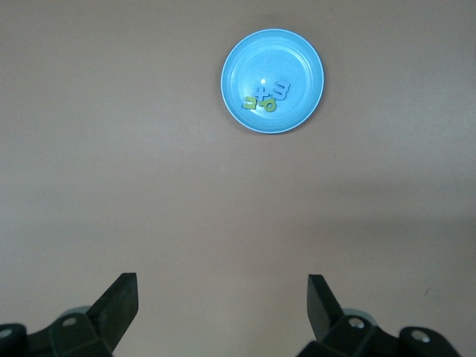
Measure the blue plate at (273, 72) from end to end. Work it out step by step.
Real span ~ 20.0 cm
Opposite edges: (235, 118), (309, 43)
Apparent span = sqrt((309 - 235)**2 + (118 - 43)**2) = 105 px
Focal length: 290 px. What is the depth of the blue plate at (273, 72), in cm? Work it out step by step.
Depth = focal length * real span / apparent span = 290 * 20.0 / 105 = 55.2 cm
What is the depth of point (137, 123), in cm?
62.4
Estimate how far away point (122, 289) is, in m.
0.13
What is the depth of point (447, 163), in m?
0.56
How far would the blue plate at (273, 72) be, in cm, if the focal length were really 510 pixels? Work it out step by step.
Depth = focal length * real span / apparent span = 510 * 20.0 / 105 = 97.1 cm
